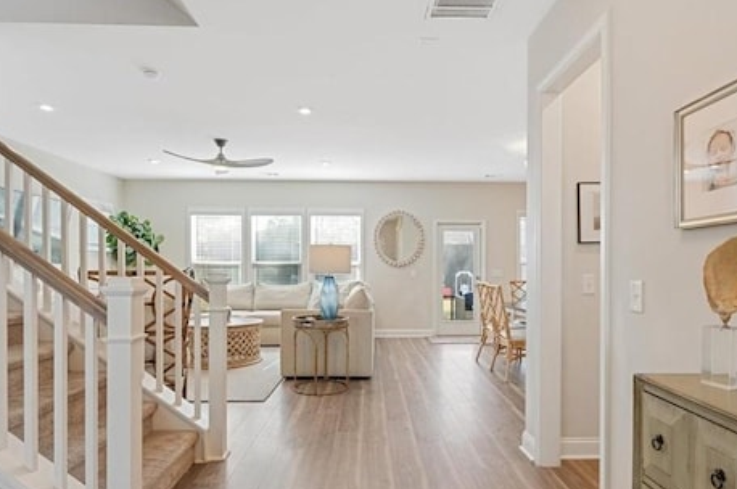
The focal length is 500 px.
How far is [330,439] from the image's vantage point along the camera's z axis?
335 cm

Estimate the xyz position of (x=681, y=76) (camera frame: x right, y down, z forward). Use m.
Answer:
(1.05, -0.56, 1.68)

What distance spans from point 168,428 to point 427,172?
582 cm

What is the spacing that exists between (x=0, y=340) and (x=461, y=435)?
277cm

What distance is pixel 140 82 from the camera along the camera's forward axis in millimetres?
4084

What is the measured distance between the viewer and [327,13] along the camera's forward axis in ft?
9.56

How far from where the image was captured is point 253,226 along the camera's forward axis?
8.70 meters

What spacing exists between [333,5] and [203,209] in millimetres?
6468

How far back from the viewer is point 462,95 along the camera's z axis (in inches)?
170

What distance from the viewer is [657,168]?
5.97 feet

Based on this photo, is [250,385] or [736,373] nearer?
[736,373]

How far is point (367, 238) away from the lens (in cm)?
864

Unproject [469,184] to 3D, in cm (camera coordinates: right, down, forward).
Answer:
(176, -104, 875)

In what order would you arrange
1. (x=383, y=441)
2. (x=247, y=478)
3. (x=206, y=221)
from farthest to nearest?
(x=206, y=221)
(x=383, y=441)
(x=247, y=478)

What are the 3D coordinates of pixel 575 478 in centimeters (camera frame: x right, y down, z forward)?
(117, 133, 271)

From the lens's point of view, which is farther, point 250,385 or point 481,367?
point 481,367

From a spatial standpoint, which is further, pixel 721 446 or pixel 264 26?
pixel 264 26

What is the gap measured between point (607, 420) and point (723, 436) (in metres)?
1.16

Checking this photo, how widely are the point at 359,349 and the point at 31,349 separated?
361cm

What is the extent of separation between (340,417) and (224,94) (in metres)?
2.87

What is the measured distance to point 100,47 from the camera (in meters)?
3.43

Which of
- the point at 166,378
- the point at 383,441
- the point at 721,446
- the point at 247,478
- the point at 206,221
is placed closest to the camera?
the point at 721,446

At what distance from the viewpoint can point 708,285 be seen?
1295mm
